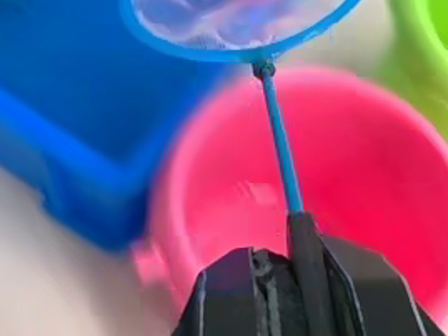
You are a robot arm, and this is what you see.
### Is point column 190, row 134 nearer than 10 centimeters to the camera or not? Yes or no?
no

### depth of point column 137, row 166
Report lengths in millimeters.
237 millimeters

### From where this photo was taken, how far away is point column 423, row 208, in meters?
0.250 meters

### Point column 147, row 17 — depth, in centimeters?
19.9 centimeters

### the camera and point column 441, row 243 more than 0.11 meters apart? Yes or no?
yes

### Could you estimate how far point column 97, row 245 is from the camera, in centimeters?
29.3 centimeters

